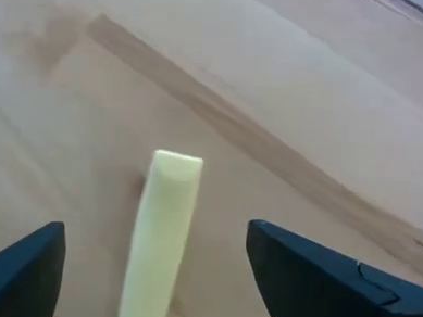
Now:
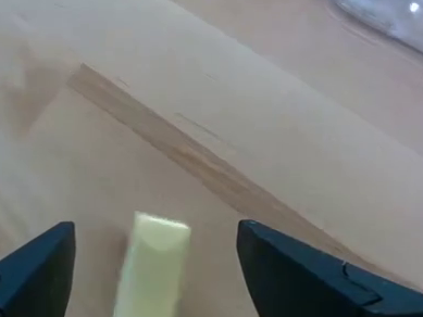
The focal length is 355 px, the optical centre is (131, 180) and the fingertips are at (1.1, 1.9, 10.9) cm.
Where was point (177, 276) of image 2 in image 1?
[190, 208]
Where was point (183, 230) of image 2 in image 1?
[196, 164]
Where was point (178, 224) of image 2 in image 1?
[192, 158]
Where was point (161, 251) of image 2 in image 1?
[178, 183]
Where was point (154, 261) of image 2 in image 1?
[170, 191]
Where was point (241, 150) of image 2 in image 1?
[255, 101]
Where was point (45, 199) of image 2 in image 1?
[66, 140]
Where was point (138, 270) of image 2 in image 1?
[153, 203]
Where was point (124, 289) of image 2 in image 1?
[143, 218]
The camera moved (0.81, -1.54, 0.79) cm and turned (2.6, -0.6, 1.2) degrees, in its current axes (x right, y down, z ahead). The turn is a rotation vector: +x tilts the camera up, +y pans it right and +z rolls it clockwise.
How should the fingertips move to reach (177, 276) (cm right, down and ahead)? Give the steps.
In image 1: (190, 208)
Lens distortion: small
Corrected for the turn = (190, 208) rotated by (-2.6, 0.6, -1.2) degrees = (195, 223)
Parallax in y = 223 - 276 = -53 px
Pixels from centre = 223 - 180 = 43 px
Depth = (focal length × move down - pixels from centre × move ahead) / parallax = (355 × (-1.54) - 43 × 0.79) / (-53) = (-546.7 - 33.97) / (-53) = -580.67 / (-53) = 11.0 cm
Right of the camera = (x - centre x) × depth / focal length = (177 - 131) × 11.0 / 355 = 1.4 cm
Down from the camera = (y - centre y) × depth / focal length = (276 - 180) × 11.0 / 355 = 3.0 cm
Offset = (right, down, depth) - fingertips = (1.4, 3.0, 11.0) - (1.1, 1.9, 10.9) = (0.3, 1.1, 0.1) cm
Between the fingers? maybe
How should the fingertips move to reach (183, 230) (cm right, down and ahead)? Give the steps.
In image 1: (196, 164)
Lens distortion: small
Corrected for the turn = (196, 164) rotated by (-2.6, 0.6, -1.2) degrees = (200, 179)
Parallax in y = 179 - 230 = -51 px
Pixels from centre = 179 - 180 = -1 px
Depth = (focal length × move down - pixels from centre × move ahead) / parallax = (355 × (-1.54) - (-1) × 0.79) / (-51) = (-546.7 - (-0.79)) / (-51) = -545.91 / (-51) = 10.7 cm
Right of the camera = (x - centre x) × depth / focal length = (183 - 131) × 10.7 / 355 = 1.6 cm
Down from the camera = (y - centre y) × depth / focal length = (230 - 180) × 10.7 / 355 = 1.5 cm
Offset = (right, down, depth) - fingertips = (1.6, 1.5, 10.7) - (1.1, 1.9, 10.9) = (0.5, -0.4, -0.2) cm
Between the fingers? yes
